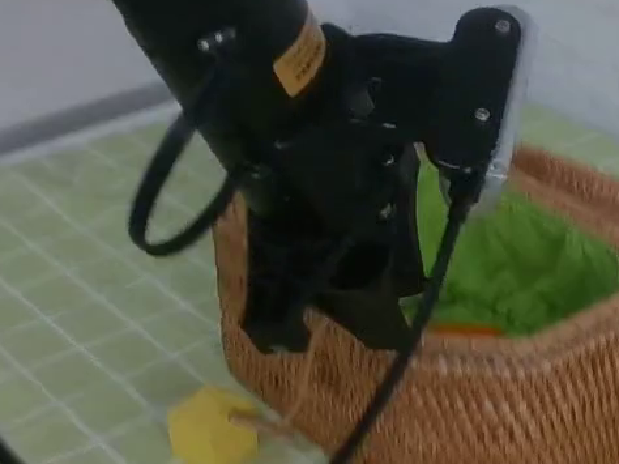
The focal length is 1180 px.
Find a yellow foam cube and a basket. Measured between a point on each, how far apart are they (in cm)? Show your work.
Yellow foam cube: at (214, 443), depth ≈ 65.4 cm
Basket: at (506, 428), depth ≈ 58.0 cm
Offset in the image plane ≈ 15.9 cm
Depth offset = 65.4 - 58.0 = 7.4 cm
Total distance = √(offset in the image plane² + depth offset²) = √(15.9² + 7.4²) = 17.5 cm
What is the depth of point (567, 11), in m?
1.038
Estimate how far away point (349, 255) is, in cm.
46.2
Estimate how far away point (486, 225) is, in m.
0.727
